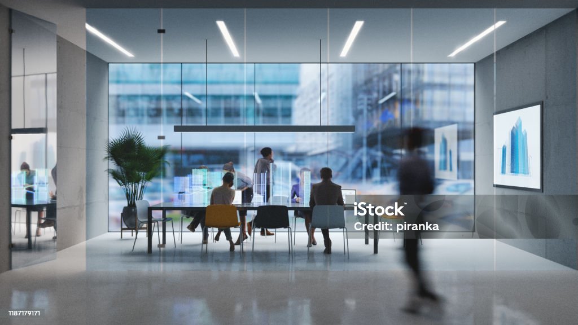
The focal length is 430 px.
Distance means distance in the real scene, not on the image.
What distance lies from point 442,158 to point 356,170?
1678 mm

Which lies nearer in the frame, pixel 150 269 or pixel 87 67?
pixel 150 269

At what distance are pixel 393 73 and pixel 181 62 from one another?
4.19 metres

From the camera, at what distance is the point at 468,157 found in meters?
8.24

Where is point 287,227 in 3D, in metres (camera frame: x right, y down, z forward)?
(-0.02, 0.97, 6.42)

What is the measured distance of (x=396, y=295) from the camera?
4.38 m

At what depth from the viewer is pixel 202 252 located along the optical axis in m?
6.48

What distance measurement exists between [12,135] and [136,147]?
7.92 feet

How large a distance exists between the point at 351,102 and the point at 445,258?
3.76 metres

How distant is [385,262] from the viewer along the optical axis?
19.4 feet

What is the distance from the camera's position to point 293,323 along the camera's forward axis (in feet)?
11.8

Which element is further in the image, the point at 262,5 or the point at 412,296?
the point at 262,5

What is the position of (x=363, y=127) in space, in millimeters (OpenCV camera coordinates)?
(1506, -716, 8711)

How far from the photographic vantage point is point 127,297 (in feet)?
14.2

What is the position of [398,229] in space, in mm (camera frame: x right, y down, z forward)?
(1591, 970, 6223)

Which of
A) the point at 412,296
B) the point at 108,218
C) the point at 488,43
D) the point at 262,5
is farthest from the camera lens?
the point at 108,218

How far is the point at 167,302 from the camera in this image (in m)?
4.16

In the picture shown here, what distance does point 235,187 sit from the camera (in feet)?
26.6

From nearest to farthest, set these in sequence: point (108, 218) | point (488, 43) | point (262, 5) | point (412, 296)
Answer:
point (412, 296) → point (262, 5) → point (488, 43) → point (108, 218)

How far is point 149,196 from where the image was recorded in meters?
8.80

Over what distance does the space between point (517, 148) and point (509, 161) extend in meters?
0.26

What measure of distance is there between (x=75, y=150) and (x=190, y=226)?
235 centimetres

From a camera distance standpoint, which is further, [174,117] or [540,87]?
[174,117]
